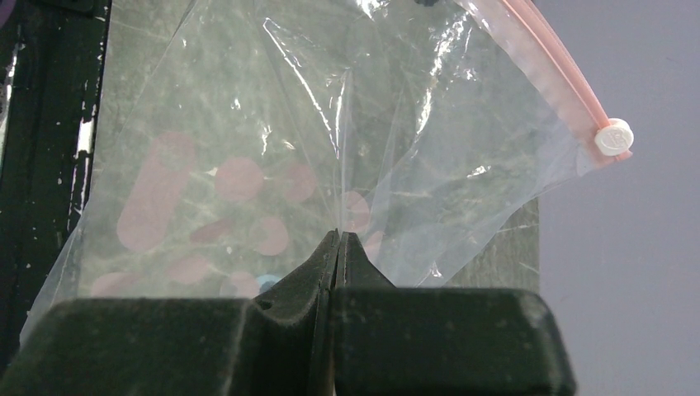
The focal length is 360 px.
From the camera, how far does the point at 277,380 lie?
4.8cm

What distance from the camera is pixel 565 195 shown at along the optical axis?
657 millimetres

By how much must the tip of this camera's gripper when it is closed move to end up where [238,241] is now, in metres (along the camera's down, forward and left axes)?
(0.032, 0.257, 0.129)

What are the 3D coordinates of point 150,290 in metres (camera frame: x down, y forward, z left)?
(0.096, 0.360, 0.208)

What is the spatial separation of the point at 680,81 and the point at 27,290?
2.760 feet

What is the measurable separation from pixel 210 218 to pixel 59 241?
5.19 inches

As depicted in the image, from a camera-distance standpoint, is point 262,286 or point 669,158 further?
point 669,158

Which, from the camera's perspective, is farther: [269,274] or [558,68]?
[269,274]

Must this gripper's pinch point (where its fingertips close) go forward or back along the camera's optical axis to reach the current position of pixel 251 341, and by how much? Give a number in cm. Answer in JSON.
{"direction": "back", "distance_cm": 11.3}

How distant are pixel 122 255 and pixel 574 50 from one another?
78.5 centimetres

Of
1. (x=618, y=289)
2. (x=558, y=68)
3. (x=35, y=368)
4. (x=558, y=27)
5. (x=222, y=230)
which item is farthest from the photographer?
(x=558, y=27)

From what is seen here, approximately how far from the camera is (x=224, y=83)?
16.23 inches

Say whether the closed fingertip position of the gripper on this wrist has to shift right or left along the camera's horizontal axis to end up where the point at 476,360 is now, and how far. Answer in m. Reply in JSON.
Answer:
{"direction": "right", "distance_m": 0.016}

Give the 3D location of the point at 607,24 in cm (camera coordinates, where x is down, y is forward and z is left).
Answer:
(-30.1, 62.0, -44.0)

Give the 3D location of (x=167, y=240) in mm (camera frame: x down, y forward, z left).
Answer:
(46, 371, 197)

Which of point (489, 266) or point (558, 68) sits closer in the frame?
point (558, 68)

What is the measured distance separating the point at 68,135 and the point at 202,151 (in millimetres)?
118

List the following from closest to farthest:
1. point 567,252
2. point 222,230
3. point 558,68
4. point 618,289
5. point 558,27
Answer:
1. point 558,68
2. point 222,230
3. point 618,289
4. point 567,252
5. point 558,27

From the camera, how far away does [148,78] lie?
0.374 metres

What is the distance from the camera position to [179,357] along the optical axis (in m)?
0.030

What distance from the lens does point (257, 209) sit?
420 mm

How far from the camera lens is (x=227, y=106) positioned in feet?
1.351

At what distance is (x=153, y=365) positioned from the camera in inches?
1.17

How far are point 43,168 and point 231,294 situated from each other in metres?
0.213

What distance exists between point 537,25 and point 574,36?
0.704 m

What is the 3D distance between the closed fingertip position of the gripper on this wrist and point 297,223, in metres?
0.304

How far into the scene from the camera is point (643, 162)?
0.558 meters
